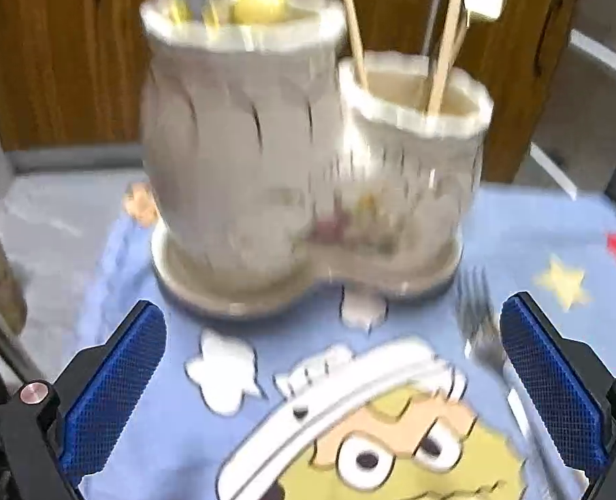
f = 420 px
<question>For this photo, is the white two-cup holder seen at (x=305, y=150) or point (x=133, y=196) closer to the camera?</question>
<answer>The white two-cup holder seen at (x=305, y=150)</answer>
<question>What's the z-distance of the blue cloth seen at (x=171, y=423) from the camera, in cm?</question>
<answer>18.2 cm</answer>
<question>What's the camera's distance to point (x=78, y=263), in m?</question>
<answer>0.881 m</answer>
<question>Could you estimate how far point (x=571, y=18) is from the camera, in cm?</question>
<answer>51.0 cm</answer>
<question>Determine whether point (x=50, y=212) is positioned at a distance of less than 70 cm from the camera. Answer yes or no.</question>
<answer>No</answer>
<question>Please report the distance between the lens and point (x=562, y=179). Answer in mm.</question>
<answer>573 mm</answer>
